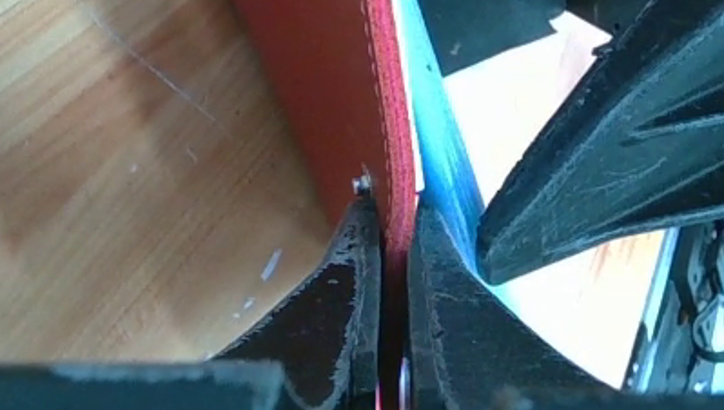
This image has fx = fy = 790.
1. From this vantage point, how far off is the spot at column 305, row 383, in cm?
Maybe 7.2 centimetres.
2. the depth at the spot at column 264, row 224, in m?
Around 0.186 metres.
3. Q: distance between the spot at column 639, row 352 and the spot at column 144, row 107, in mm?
I get 320 millimetres.
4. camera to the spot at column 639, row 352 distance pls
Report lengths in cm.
I'd say 40.2 centimetres.
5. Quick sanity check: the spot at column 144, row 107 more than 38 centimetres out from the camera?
No
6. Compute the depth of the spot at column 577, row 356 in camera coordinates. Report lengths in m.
0.336 metres or so.
